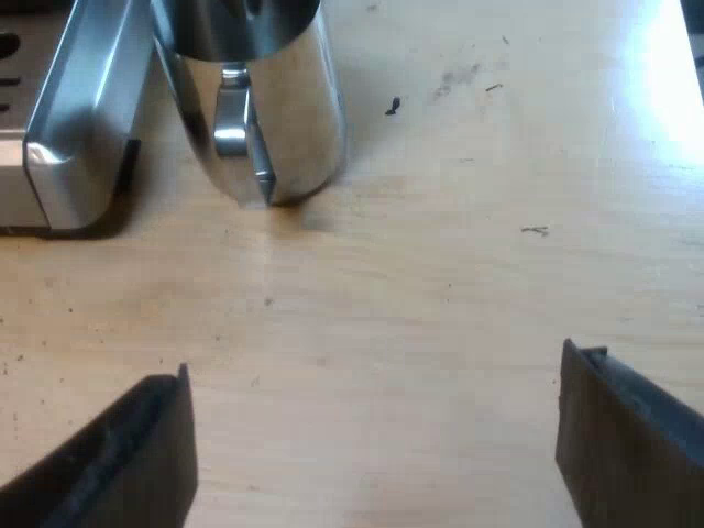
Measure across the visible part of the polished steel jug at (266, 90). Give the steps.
Physical span ≈ 7.0 cm
Endpoints: (179, 110), (334, 76)
Span in the image = √((334 − 179)² + (110 − 76)²) = 159 px
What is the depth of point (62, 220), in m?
0.318
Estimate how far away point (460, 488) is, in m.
0.264
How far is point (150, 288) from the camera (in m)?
0.319
